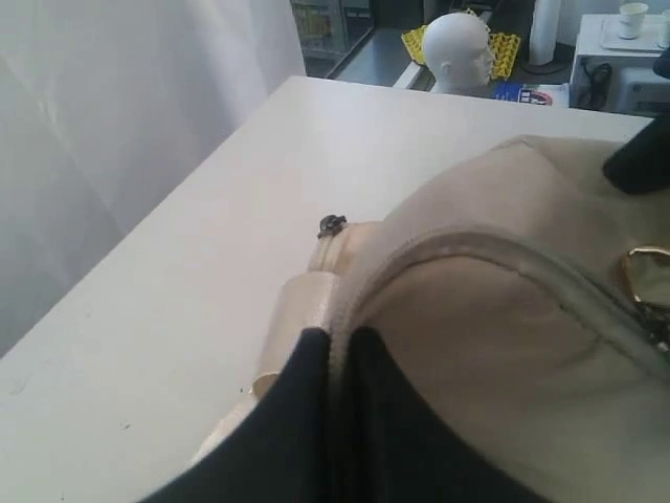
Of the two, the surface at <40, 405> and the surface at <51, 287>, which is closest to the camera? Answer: surface at <40, 405>
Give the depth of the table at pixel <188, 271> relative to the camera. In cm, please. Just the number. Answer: 48.1
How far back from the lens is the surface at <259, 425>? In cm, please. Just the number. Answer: 7.7
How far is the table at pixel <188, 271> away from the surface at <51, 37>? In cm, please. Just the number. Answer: 27.1
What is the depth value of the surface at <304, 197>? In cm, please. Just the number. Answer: 53.4
